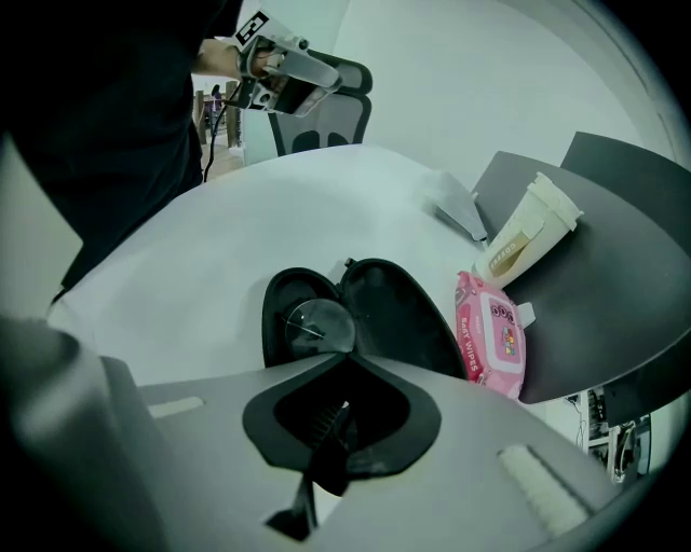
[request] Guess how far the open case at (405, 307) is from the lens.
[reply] 15.3cm.
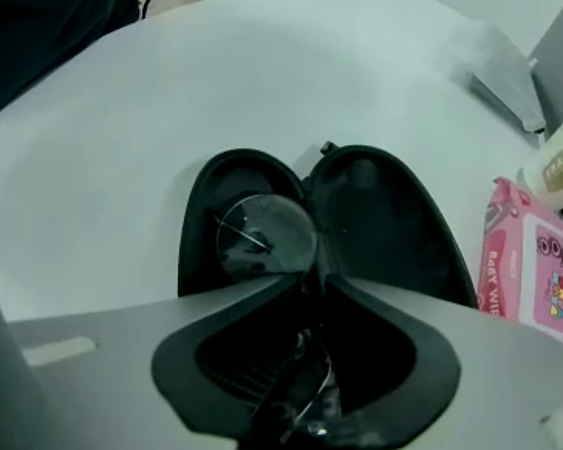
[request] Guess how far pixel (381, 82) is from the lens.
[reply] 21.3cm.
